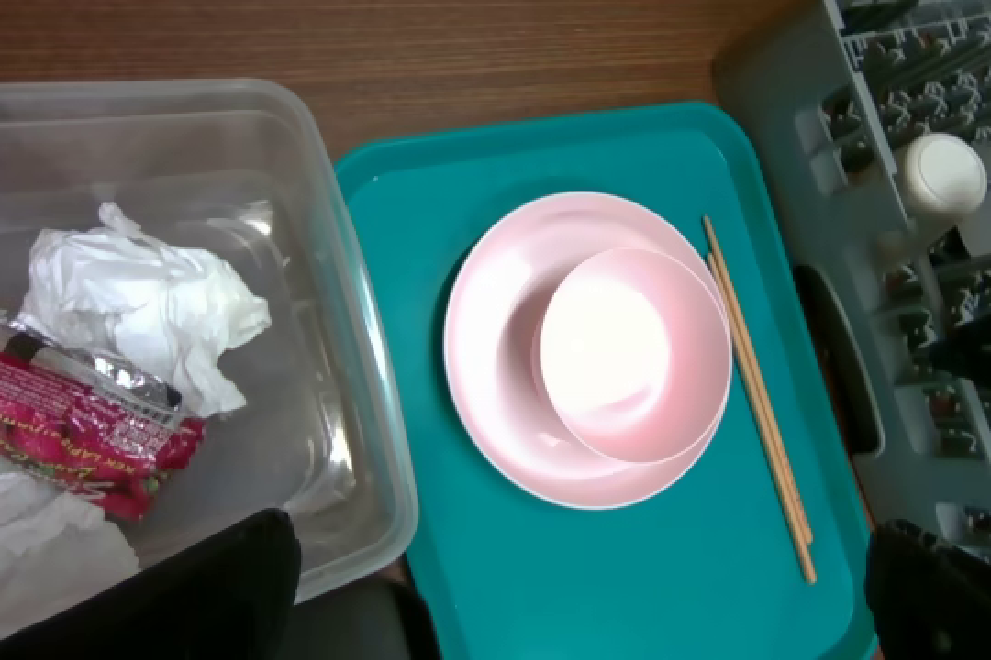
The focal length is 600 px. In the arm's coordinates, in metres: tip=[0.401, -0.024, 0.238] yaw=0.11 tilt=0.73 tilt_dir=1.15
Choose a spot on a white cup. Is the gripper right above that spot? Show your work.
White cup: at (944, 175)
Where the gripper would land: (392, 459)
Offset right in the image: about 0.298 m
Offset up in the image: about 0.170 m
Image right, in the arm's axes = (cos(yaw), sin(yaw)) = (cos(0.11), sin(0.11)) = (0.994, 0.110)
Image up, in the arm's axes = (-sin(yaw), cos(yaw)) = (-0.110, 0.994)
Move = offset right * image right + offset up * image up = 0.298 * (0.994, 0.110) + 0.170 * (-0.110, 0.994) = (0.278, 0.202) m
Target = tip + move = (0.401, -0.024) + (0.278, 0.202) = (0.679, 0.178) m
Length of the move = sqrt(0.278^2 + 0.202^2) = 0.344 m
Lined up (within 0.02 m)? 0.344 >= 0.02, so no
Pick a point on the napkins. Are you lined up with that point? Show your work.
Napkins: at (145, 314)
Where the gripper would land: (392, 459)
Offset right in the image: about -0.109 m
Offset up in the image: about 0.063 m
Image right, in the arm's axes = (cos(yaw), sin(yaw)) = (cos(0.11), sin(0.11)) = (0.994, 0.110)
Image up, in the arm's axes = (-sin(yaw), cos(yaw)) = (-0.110, 0.994)
Move = offset right * image right + offset up * image up = -0.109 * (0.994, 0.110) + 0.063 * (-0.110, 0.994) = (-0.115, 0.051) m
Target = tip + move = (0.401, -0.024) + (-0.115, 0.051) = (0.286, 0.027) m
Length of the move = sqrt((-0.115)^2 + 0.051^2) = 0.126 m
Lined up (within 0.02 m)? 0.126 >= 0.02, so no
